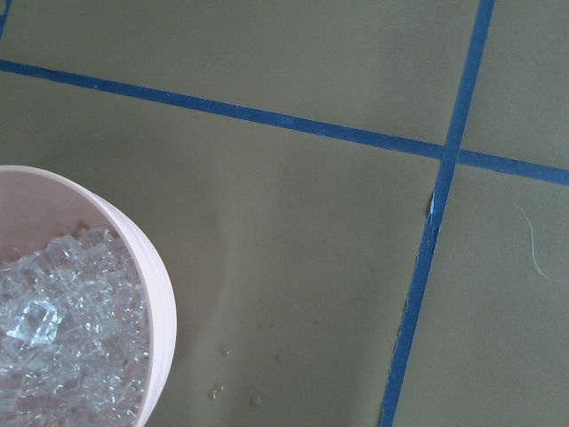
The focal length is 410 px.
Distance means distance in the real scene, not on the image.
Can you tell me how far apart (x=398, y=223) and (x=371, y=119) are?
7.9 centimetres

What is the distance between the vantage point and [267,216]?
312 mm

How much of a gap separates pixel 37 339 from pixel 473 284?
0.954 ft

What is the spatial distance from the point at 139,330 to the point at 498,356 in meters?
0.242

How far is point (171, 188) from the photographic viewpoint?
0.327 metres

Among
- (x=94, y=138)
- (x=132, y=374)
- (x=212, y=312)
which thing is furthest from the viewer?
(x=94, y=138)

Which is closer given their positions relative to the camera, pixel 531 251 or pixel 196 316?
pixel 531 251

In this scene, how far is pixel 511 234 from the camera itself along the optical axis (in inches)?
11.03

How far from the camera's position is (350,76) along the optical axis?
1.013 feet

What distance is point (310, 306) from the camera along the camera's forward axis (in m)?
0.300

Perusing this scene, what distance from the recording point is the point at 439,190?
291 mm

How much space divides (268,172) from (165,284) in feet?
0.372

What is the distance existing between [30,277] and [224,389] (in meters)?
0.161

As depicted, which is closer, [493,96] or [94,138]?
[493,96]

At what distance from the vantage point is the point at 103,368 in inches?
10.91

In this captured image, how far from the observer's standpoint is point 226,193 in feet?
1.046

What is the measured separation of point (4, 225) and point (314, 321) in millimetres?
237

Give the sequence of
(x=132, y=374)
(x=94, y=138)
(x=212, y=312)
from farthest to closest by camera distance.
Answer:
(x=94, y=138) > (x=212, y=312) > (x=132, y=374)

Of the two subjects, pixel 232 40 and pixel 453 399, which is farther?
pixel 232 40

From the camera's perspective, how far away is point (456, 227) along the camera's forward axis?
0.941ft

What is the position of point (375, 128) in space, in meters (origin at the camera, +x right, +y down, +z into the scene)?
(0.066, -0.061, 0.302)

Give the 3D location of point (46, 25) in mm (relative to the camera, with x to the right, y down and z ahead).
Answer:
(-211, -165, 361)

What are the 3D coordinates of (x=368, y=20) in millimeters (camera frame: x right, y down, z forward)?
(62, -145, 310)
